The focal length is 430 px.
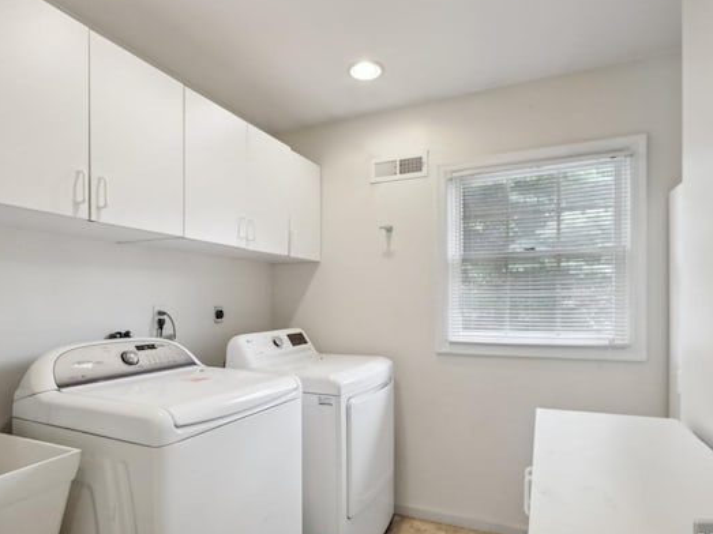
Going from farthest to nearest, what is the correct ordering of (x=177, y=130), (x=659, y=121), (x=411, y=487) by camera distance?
(x=411, y=487), (x=659, y=121), (x=177, y=130)

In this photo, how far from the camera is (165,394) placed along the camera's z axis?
1404 millimetres

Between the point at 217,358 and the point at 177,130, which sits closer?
the point at 177,130

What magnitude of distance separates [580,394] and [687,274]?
1145mm

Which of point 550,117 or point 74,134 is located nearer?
point 74,134

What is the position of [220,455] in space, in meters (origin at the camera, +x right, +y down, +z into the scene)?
(-0.43, 0.60, 1.36)

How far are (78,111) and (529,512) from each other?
5.60ft

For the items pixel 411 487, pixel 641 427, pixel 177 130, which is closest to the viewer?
pixel 641 427

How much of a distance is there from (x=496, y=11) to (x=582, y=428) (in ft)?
5.50

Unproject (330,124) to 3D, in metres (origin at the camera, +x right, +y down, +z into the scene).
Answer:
(-0.18, -1.00, 3.03)

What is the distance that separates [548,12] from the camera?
1.90 m

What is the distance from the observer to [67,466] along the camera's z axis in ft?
3.82

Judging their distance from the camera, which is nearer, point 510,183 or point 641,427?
point 641,427

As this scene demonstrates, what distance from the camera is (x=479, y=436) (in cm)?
255

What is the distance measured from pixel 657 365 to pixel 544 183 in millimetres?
1106

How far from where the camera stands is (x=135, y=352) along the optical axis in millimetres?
1771

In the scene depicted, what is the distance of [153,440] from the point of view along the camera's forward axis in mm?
1177

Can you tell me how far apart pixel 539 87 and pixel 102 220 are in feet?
7.67

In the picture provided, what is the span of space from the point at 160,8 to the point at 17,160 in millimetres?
964

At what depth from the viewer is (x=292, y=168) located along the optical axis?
2.72 meters

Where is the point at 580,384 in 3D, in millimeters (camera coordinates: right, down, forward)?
(1196, 633, 2358)

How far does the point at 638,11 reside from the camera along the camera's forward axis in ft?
6.25

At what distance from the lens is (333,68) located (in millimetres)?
2321
